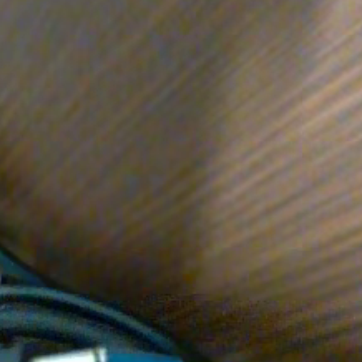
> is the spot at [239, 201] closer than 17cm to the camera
Yes.
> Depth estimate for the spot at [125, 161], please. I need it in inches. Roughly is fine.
Approximately 3in.
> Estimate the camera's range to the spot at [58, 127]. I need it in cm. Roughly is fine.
Approximately 8cm.
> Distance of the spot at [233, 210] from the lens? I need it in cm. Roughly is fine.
Approximately 7cm.
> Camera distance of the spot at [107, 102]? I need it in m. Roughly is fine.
Approximately 0.07m.
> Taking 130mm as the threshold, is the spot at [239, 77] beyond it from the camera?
No.
